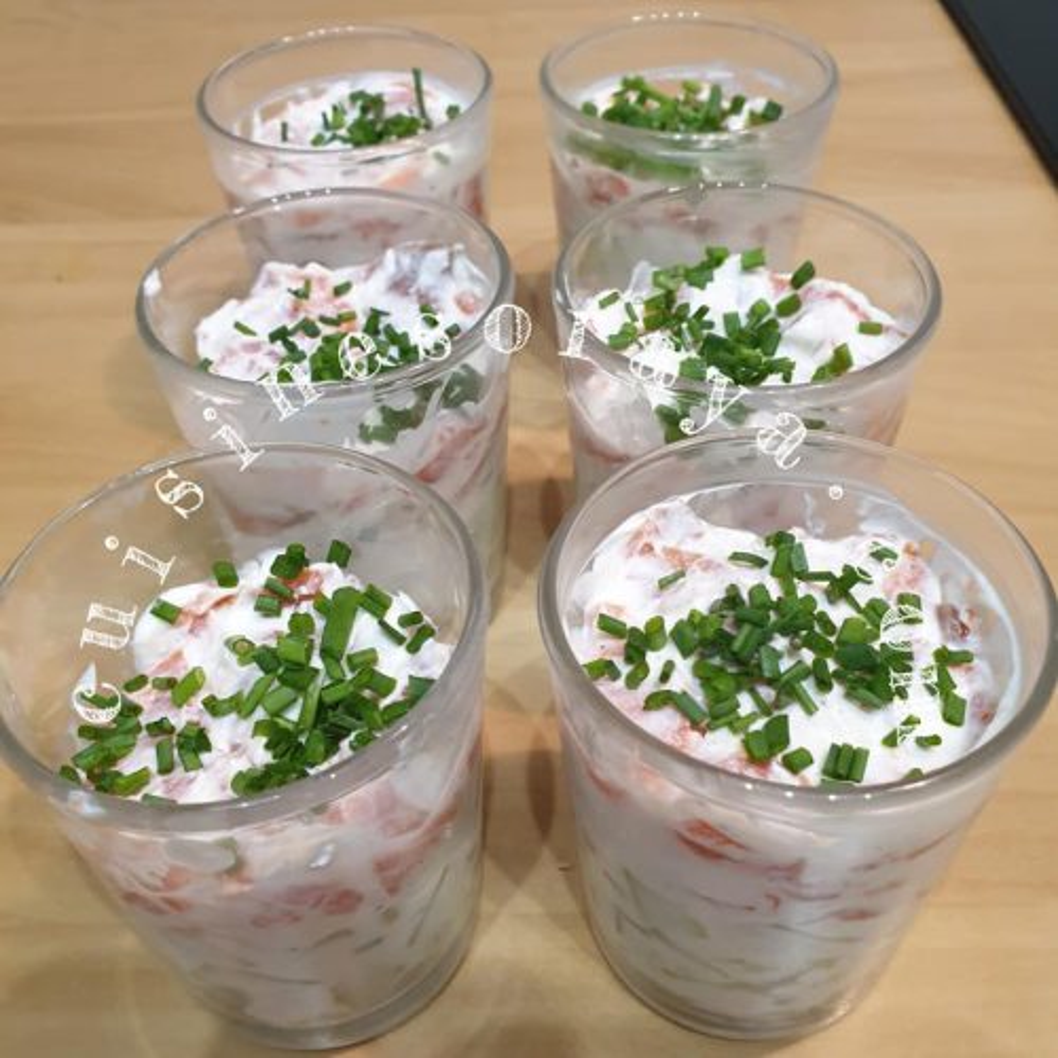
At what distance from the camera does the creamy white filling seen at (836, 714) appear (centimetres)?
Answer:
26.2 centimetres
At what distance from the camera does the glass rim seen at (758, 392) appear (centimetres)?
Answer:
30.9 centimetres
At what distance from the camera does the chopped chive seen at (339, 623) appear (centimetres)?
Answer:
28.3 centimetres
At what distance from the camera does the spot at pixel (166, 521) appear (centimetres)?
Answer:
30.6 centimetres
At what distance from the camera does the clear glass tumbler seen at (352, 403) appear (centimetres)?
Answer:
31.4 centimetres
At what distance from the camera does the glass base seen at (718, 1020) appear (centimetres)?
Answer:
28.3 centimetres
